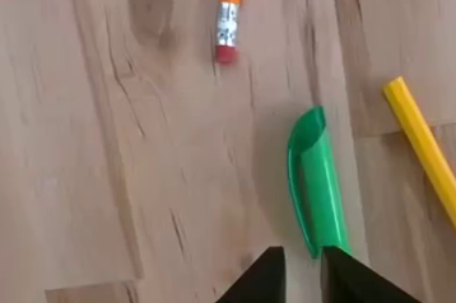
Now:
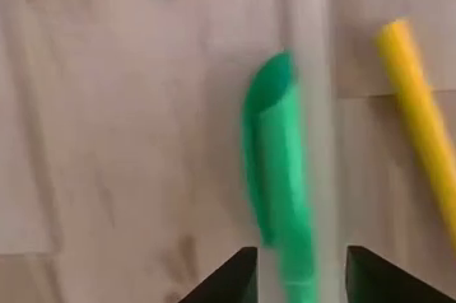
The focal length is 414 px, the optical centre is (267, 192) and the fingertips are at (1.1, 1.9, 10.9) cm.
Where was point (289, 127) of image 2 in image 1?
[324, 162]
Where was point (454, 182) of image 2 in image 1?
out of view
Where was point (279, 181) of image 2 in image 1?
[319, 206]
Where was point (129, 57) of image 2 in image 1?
[194, 119]
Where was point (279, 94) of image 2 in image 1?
[315, 137]
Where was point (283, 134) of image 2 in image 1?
[320, 167]
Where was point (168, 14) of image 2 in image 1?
[224, 84]
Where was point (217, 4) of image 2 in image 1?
[261, 74]
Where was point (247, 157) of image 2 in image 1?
[293, 188]
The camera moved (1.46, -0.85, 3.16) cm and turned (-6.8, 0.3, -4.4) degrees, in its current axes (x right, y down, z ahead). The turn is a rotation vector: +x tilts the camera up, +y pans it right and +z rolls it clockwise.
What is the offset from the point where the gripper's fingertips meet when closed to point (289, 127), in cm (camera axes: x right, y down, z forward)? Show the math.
Same point in image 1: (324, 162)
Lens distortion: small
With the camera's turn undone = (324, 162) rotated by (6.8, -0.3, 4.4) degrees = (327, 117)
Shift in x = 327 - 289 = 38 px
Pixels from centre = 327 - 267 = 60 px
Depth = (focal length * move right - pixels from centre * move ahead) / shift = (414 * 1.46 - 60 * 3.16) / 38 = (604.44 - 189.6) / 38 = 414.84 / 38 = 10.9 cm
Right of the camera = (x - centre x) * depth / focal length = (289 - 267) * 10.9 / 414 = 0.6 cm
Down from the camera = (y - centre y) * depth / focal length = (127 - 192) * 10.9 / 414 = -1.7 cm
Offset = (right, down, depth) - fingertips = (0.6, -1.7, 10.9) - (1.1, 1.9, 10.9) = (-0.5, -3.6, 0.0) cm
Between the fingers? no
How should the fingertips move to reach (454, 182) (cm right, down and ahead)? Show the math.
Same point in image 1: out of view, so can't triangulate
Depth by eye ~ 11.2 cm
Right of the camera = (x - centre x) * depth / focal length = (454 - 267) * 11.2 / 414 = 5.1 cm
Down from the camera = (y - centre y) * depth / focal length = (182 - 192) * 11.2 / 414 = -0.3 cm
Offset = (right, down, depth) - fingertips = (5.1, -0.3, 11.2) - (1.1, 1.9, 10.9) = (4.0, -2.2, 0.3) cm
Between the fingers? no
